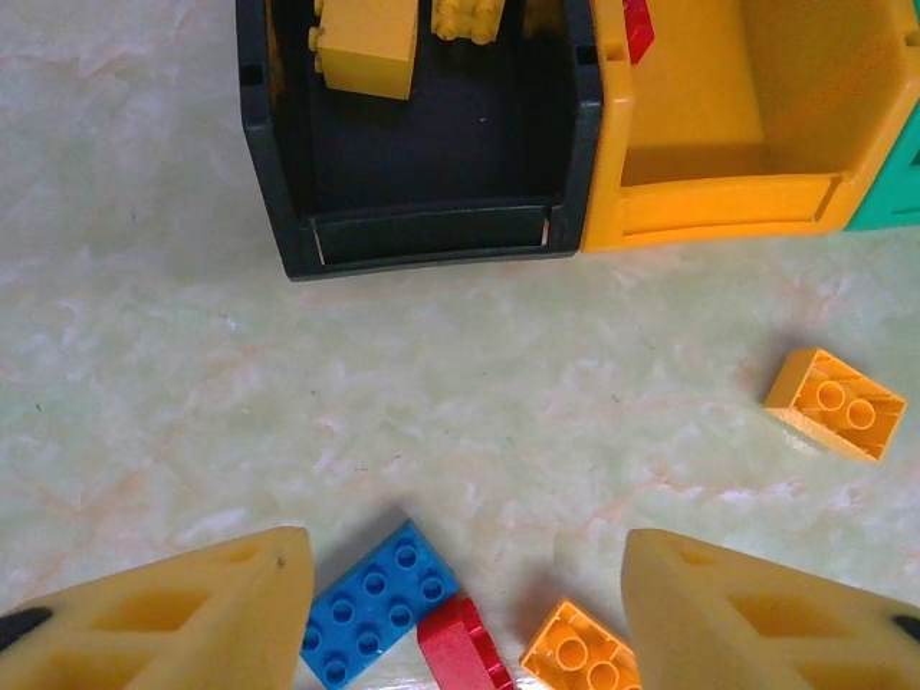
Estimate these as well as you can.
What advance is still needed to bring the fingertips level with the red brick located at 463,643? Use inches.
About 2.5 in.
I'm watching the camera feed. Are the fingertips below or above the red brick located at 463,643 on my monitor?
In the photo, the fingertips are above the red brick located at 463,643.
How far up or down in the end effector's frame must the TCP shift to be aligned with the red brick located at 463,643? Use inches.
The up/down offset of the red brick located at 463,643 from the tool axis, in gripper coordinates, is 5.2 in down.
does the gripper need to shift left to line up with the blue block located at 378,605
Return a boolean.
true
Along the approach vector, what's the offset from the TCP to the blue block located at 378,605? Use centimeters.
Around 7.5 cm forward.
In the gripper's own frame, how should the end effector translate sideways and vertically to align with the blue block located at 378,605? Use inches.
The gripper should go 1.4 in left and 5.0 in down.
